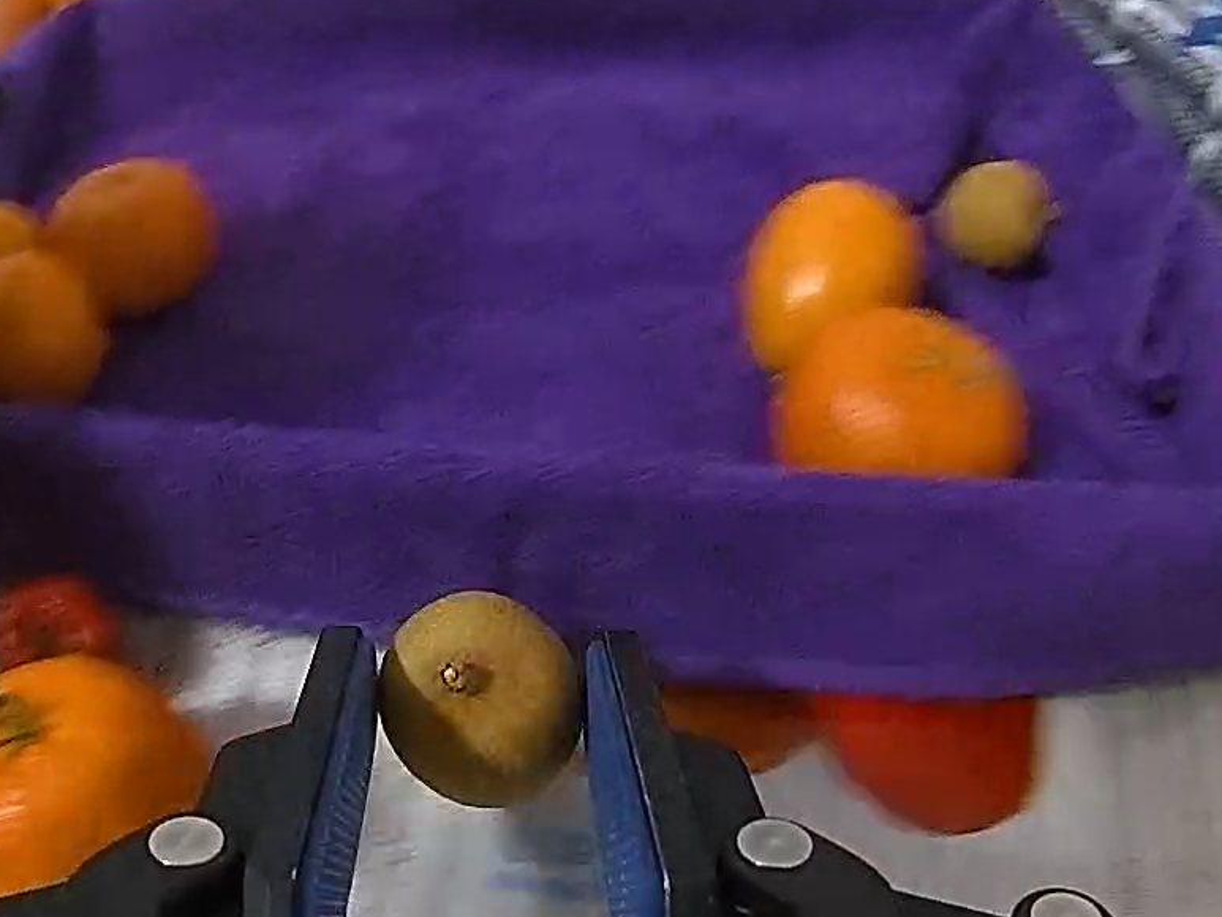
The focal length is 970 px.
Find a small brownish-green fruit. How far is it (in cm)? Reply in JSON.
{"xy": [484, 698], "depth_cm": 10.3}
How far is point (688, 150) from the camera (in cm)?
24.2
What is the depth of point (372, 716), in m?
0.103
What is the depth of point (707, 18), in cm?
27.1
